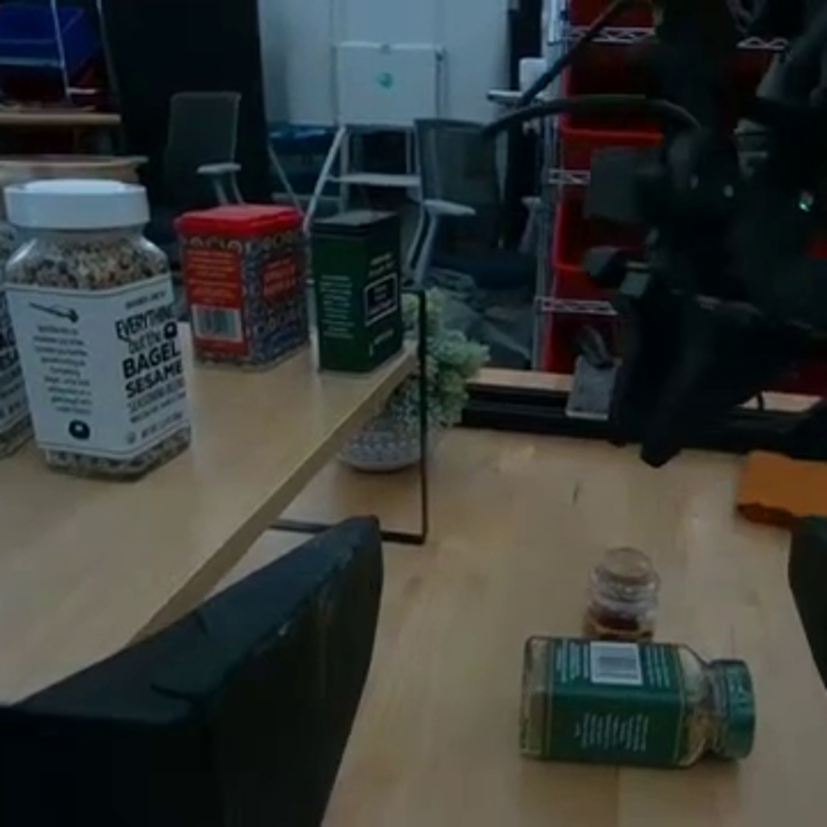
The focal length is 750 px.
### Quick check: is the green-lidded jar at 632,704 less than 7 centimetres wide?
(a) Yes (b) No
a

### To move the green-lidded jar at 632,704 onto the spot where the barcode label at 612,655 is, which way and how far in camera left/right, up/down and forward/back? (in cm) A rough figure will do.
left: 1 centimetre, up: 1 centimetre, forward: 2 centimetres

